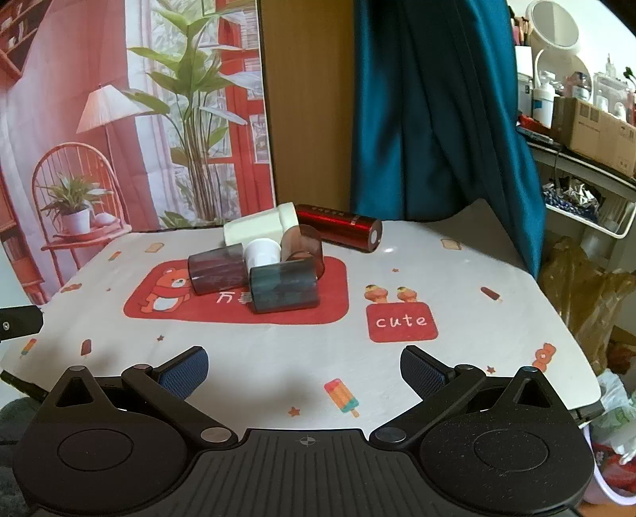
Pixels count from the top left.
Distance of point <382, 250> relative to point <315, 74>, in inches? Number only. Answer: 16.5
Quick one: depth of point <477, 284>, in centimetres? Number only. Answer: 43.1
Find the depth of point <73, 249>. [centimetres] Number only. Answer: 83.4
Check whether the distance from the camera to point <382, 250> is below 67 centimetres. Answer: Yep
